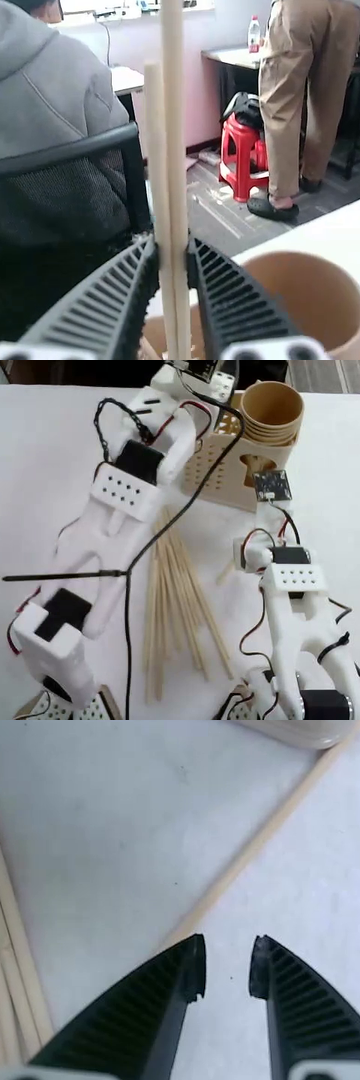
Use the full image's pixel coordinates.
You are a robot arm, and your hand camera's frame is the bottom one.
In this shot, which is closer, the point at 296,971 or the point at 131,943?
the point at 296,971

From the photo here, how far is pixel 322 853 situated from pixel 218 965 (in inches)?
2.45

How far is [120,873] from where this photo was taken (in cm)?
17.2

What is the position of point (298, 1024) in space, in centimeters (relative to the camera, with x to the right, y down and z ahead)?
(2.7, 2.8, 9.2)

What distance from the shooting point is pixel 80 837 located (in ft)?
0.571

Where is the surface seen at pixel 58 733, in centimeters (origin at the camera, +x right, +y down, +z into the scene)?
(-4.9, -6.8, 17.6)

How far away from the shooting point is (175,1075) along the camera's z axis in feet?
0.550

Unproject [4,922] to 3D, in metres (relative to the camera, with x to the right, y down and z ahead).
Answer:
(-0.069, 0.009, 0.176)

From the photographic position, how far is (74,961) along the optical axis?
17.3 centimetres

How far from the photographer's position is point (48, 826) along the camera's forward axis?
0.176 meters

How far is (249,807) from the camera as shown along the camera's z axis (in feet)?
0.547

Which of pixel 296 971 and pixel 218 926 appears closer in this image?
pixel 296 971

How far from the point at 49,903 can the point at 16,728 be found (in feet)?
0.237

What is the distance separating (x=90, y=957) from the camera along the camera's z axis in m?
0.173

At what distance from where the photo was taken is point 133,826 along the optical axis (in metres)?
0.172

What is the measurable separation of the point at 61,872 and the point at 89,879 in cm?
1.1

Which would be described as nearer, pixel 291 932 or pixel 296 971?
pixel 296 971

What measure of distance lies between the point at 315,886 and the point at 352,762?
5.3 cm

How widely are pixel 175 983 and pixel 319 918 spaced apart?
78 millimetres

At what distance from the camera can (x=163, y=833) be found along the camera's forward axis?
17.0 cm
